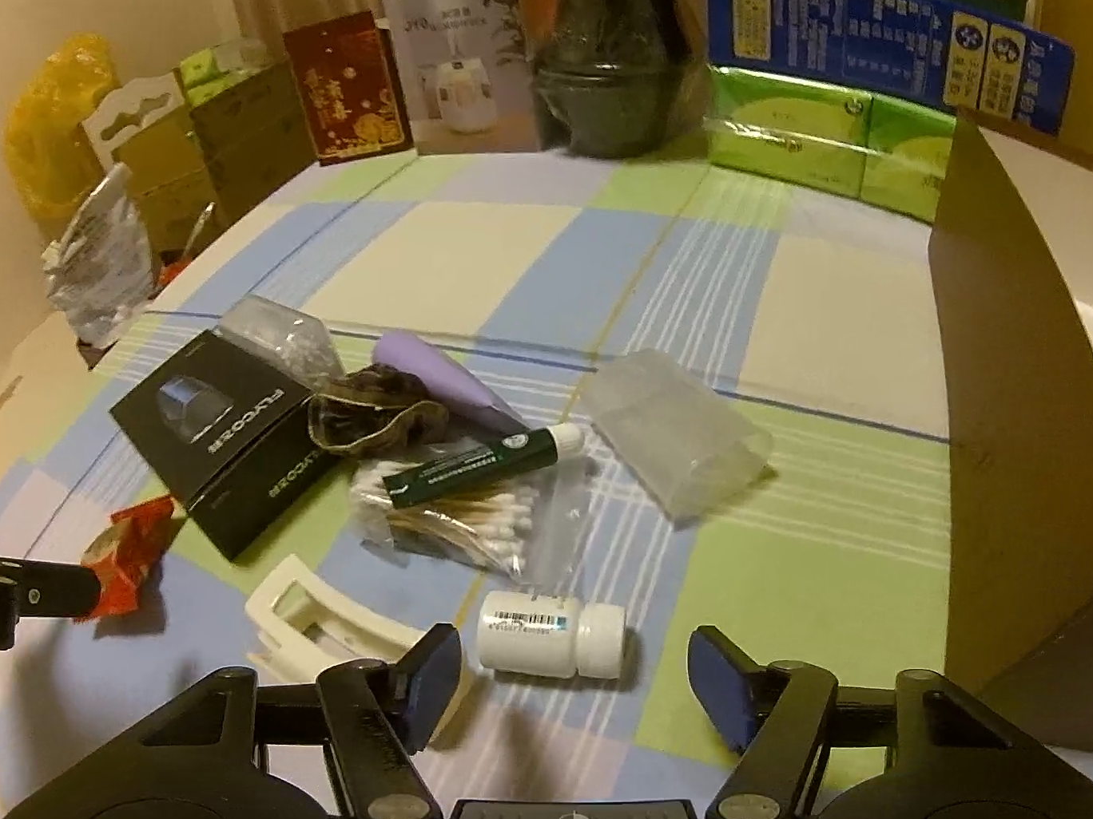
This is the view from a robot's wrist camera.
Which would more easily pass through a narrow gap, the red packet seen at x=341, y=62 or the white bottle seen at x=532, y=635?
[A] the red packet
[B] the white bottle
B
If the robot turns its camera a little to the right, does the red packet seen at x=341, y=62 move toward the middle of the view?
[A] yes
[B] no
B
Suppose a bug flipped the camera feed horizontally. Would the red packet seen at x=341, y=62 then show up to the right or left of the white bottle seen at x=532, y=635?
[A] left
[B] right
B
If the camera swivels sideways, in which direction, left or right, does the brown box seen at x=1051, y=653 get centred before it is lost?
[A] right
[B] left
A
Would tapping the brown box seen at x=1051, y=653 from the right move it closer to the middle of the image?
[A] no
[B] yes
B
